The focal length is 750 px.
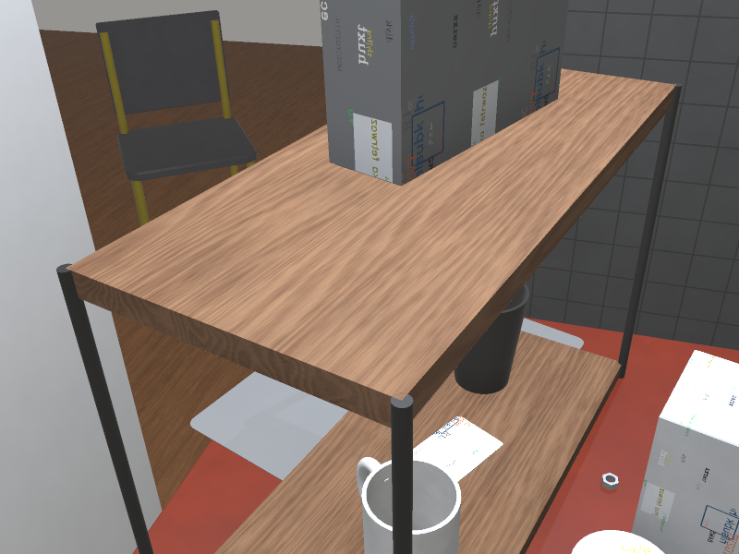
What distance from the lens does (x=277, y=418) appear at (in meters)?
0.742

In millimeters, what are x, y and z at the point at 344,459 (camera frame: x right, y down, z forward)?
(-23, 163, 669)

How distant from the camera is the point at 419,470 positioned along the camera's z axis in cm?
54.5

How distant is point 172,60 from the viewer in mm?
2671

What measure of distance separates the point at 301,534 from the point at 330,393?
323 millimetres

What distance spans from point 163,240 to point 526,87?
29.0cm

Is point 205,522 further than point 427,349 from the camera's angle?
Yes

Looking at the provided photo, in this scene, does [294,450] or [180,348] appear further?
[180,348]

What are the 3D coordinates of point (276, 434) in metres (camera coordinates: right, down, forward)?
(-0.090, 0.152, 0.723)

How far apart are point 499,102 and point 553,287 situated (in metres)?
0.756

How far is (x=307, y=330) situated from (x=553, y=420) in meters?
0.431

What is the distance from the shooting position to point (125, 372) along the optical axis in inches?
46.09

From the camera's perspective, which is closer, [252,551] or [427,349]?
[427,349]

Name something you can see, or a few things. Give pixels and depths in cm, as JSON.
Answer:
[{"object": "card", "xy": [458, 447], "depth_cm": 67.7}, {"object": "mug", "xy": [427, 507], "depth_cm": 56.3}, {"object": "nut", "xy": [610, 478], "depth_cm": 66.2}]

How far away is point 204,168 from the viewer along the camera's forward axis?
2492 mm

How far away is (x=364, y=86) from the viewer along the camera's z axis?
1.478 feet

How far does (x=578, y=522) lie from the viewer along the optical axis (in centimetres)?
62.6

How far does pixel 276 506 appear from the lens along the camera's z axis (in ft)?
2.054
